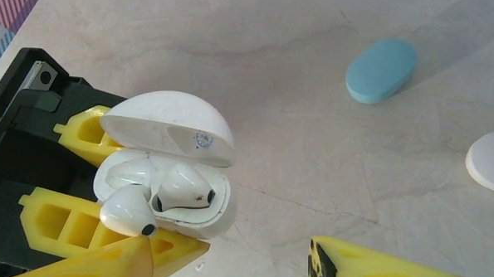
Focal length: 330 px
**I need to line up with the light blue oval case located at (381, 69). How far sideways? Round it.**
0.13 metres right

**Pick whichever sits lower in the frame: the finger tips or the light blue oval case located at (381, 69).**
the finger tips

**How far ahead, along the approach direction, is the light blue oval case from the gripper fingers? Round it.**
0.20 metres

